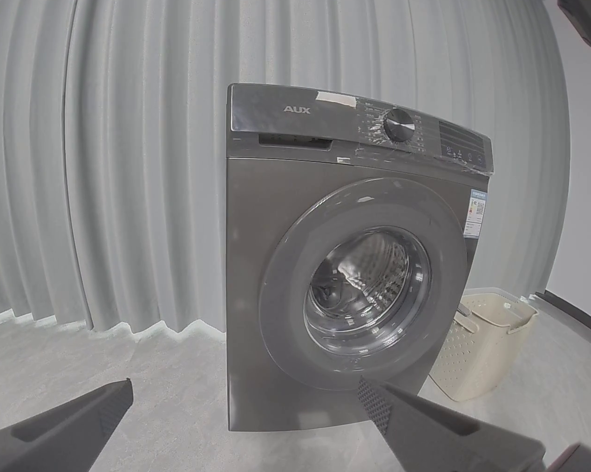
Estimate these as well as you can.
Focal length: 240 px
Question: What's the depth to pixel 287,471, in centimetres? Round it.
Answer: Its depth is about 46 cm.

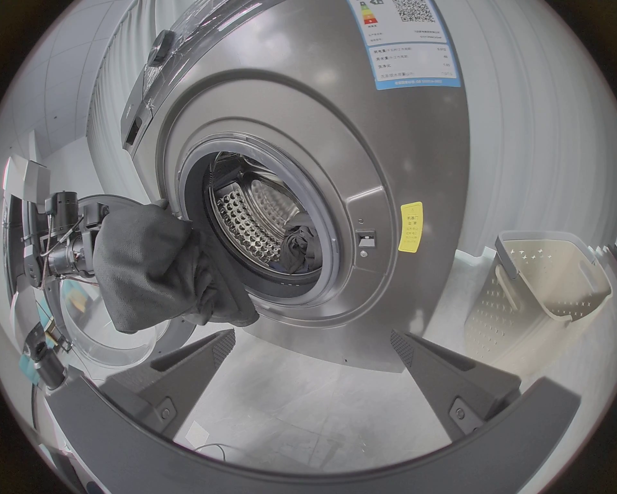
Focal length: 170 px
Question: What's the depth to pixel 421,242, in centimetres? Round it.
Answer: Its depth is about 15 cm.

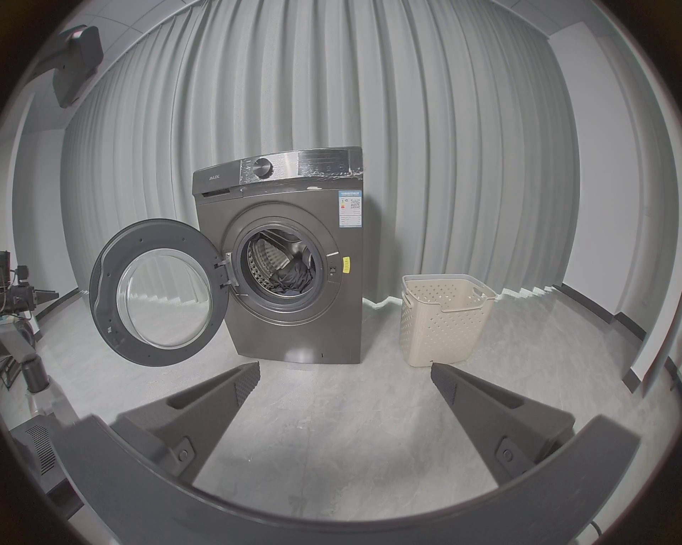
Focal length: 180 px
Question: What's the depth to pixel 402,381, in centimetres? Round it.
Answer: Its depth is about 68 cm.

